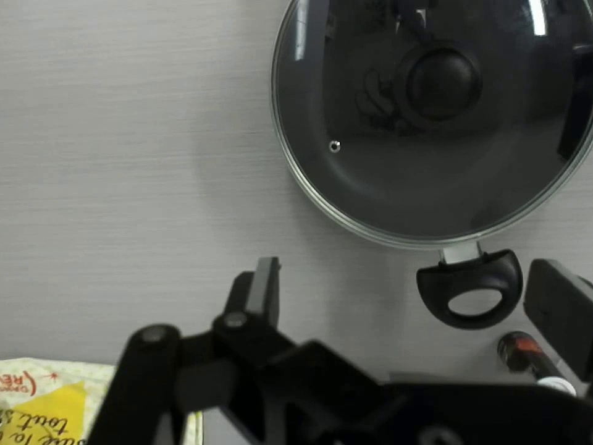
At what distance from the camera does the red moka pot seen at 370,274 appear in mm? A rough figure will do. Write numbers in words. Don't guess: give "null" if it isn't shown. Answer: null
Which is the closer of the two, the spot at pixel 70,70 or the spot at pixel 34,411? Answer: The spot at pixel 70,70.
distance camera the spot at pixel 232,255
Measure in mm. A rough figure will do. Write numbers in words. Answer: Five hundred twelve millimetres.
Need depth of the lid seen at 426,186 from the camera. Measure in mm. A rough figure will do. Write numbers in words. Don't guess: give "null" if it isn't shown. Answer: Four hundred twenty-five millimetres.
